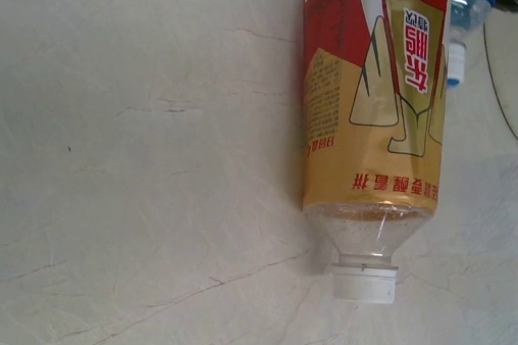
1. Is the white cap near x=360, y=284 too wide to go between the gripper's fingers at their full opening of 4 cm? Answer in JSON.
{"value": false}
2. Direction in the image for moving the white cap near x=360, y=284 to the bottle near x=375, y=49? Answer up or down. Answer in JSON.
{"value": "up"}
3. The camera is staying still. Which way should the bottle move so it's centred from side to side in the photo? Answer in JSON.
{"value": "left"}
